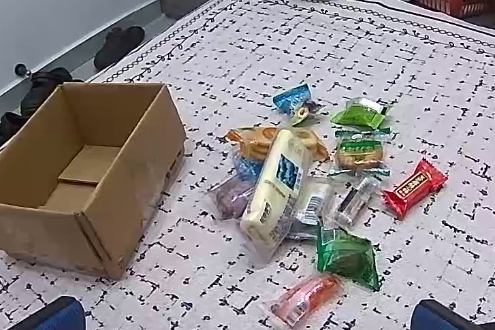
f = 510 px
Versus the small red wrapper, is the green snack packet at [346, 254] further right or further left in the image?
Answer:
Left
Is a finger opening of 50mm wide enough for the green snack packet? Write 1 for yes and 0 for no.
Answer:
1
Which vertical direction in the frame gets the small red wrapper over to the green snack packet?
Answer:
Down
